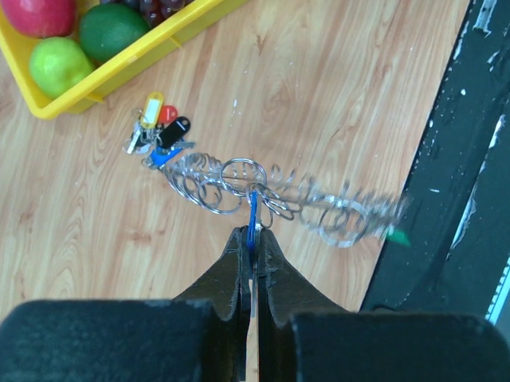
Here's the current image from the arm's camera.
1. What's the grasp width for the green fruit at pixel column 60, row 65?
64 mm
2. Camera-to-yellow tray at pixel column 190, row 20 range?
358 mm
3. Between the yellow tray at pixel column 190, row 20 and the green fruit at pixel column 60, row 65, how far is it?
159 mm
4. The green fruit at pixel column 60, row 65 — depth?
384 mm
